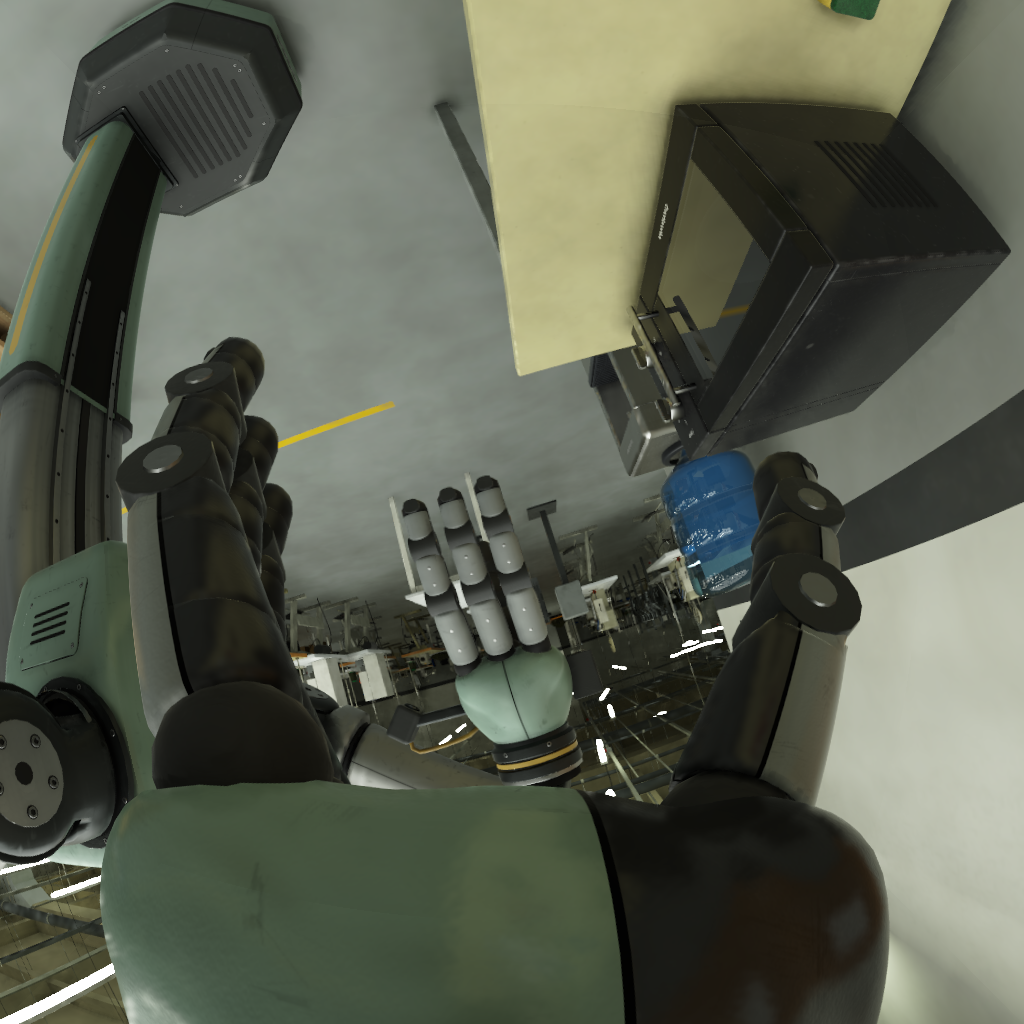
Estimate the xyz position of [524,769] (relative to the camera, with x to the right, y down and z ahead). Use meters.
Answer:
(0.008, 0.166, 0.308)

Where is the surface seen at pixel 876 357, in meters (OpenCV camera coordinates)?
(0.496, -0.210, 0.565)

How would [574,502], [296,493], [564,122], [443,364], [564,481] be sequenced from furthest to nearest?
[574,502] → [564,481] → [296,493] → [443,364] → [564,122]

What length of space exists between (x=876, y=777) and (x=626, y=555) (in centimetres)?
943.2

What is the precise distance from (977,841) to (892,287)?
3.544 ft

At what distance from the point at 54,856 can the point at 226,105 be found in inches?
48.15

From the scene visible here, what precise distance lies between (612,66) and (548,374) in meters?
2.379

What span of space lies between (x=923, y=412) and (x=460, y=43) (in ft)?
4.359

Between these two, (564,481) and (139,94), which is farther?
(564,481)

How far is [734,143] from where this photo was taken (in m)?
0.391

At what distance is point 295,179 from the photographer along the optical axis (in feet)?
3.890

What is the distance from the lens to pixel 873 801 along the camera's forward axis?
1016 mm

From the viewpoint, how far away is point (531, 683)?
307 mm

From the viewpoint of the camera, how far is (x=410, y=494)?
3782mm

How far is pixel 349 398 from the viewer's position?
7.776 ft

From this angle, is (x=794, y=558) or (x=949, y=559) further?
(x=949, y=559)

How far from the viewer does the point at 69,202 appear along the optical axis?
516 millimetres

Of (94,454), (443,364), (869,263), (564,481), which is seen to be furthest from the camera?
(564,481)

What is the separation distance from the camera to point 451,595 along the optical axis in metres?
0.303

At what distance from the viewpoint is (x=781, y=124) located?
402 mm

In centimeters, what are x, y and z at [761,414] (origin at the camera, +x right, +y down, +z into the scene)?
(34.7, -13.6, 65.9)

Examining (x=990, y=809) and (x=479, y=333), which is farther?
(x=479, y=333)

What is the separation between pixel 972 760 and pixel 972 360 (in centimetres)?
74.3
